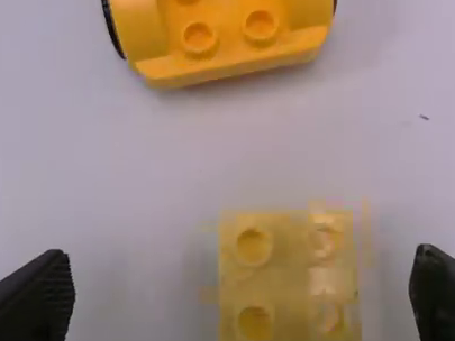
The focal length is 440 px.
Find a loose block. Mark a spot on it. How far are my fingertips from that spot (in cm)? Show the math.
Where the fingertips would meet: at (240, 273), depth ≈ 9.5 cm
Loose block: at (290, 293), depth ≈ 9.5 cm
Forward = object depth - fingertip depth = 9.5 - 9.5 = 0.0 cm
Right of the fingertips ≈ 1.1 cm
Down from the fingertips ≈ 0.5 cm
Distance = sqrt(forward^2 + right^2 + down^2) = sqrt(0.0^2 + 1.1^2 + 0.5^2) = 1.2 cm
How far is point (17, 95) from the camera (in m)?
0.133
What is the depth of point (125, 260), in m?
0.120
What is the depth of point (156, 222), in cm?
12.2
